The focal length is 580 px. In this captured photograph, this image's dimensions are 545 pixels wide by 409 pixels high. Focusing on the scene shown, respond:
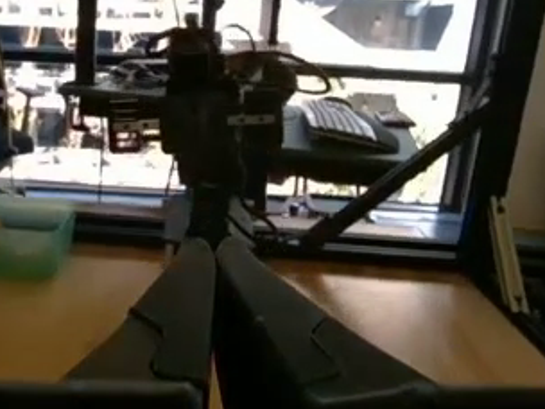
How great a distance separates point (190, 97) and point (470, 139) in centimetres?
43.2

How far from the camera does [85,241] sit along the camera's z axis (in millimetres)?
808

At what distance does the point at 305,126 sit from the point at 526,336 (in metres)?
0.688

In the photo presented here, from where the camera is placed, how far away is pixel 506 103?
0.814m

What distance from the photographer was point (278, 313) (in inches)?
3.00

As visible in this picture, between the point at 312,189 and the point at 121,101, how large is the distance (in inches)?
25.30

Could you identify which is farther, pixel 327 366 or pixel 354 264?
pixel 354 264

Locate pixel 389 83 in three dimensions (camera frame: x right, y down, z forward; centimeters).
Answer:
(67.4, -71.9, 359.0)

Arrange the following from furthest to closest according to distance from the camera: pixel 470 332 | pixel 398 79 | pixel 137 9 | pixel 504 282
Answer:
pixel 398 79, pixel 137 9, pixel 504 282, pixel 470 332

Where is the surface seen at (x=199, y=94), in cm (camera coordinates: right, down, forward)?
(-8.1, -12.3, 63.9)

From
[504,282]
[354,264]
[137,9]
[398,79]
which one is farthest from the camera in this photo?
[398,79]

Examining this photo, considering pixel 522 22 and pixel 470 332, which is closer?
pixel 470 332

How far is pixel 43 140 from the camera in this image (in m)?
3.185

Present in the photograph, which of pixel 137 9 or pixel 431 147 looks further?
pixel 137 9

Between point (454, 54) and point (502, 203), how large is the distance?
9.833ft

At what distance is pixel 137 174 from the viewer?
10.729 feet

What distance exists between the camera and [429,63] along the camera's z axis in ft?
11.768

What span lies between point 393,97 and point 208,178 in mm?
3007

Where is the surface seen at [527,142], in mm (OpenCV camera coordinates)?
(1352, -343, 3442)

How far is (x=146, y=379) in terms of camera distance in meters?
0.058

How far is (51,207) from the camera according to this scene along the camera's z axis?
2.448 feet

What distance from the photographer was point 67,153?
322.3cm

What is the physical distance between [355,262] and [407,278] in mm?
72
